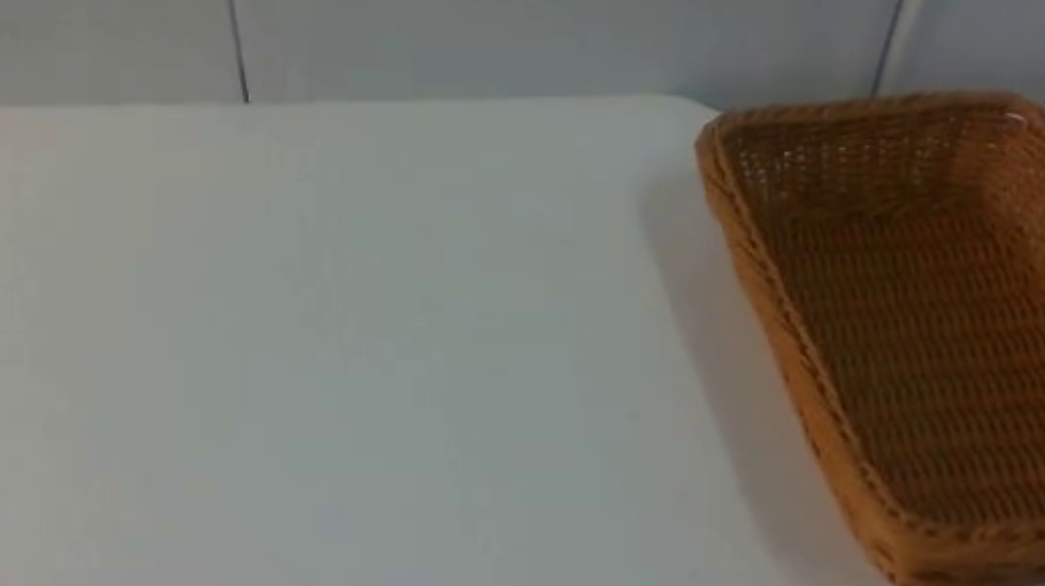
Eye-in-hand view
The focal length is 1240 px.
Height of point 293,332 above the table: 0 mm
